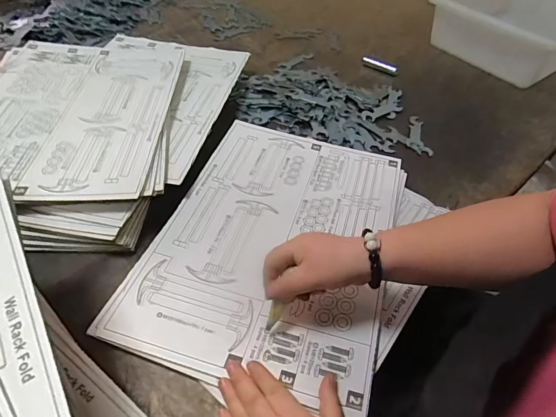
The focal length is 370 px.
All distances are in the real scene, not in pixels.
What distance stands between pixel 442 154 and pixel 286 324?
1.335 ft

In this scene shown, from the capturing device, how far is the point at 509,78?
0.788m

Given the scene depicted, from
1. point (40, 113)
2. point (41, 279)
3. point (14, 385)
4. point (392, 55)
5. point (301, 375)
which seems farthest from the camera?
point (392, 55)

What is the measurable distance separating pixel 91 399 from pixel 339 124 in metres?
0.521

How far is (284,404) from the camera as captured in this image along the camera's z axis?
1.064 ft

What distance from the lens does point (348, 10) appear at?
1034 mm

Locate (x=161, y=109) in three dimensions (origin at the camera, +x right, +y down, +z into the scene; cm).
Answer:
(-17.3, -14.8, 56.7)

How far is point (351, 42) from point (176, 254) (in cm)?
71.8

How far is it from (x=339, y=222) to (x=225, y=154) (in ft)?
0.676

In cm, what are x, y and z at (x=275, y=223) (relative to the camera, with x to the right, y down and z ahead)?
(-0.3, 1.9, 49.0)

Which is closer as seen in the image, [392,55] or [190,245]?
[190,245]

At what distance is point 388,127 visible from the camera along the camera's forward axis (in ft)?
2.140

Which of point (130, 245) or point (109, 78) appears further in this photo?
point (109, 78)

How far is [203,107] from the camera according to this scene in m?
0.616

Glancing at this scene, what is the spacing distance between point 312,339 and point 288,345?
0.084 ft

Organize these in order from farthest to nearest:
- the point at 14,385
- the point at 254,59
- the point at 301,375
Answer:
the point at 254,59, the point at 301,375, the point at 14,385

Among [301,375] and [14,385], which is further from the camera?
[301,375]

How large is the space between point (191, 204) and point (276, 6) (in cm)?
80.2

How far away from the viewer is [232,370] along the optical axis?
35.8 cm

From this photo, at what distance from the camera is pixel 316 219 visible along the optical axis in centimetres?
49.6

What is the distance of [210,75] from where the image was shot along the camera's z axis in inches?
27.28

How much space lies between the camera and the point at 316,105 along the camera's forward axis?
665 mm

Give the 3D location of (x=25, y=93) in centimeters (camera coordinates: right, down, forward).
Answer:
(-38.8, -17.6, 59.4)
